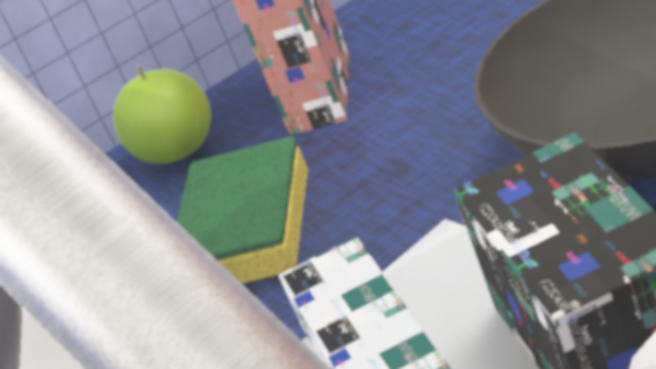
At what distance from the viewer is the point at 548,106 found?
0.87 meters

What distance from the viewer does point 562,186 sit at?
0.69m

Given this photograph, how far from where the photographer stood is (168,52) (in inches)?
44.69

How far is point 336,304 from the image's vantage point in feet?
2.41

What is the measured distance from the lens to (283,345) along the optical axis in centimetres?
37.5

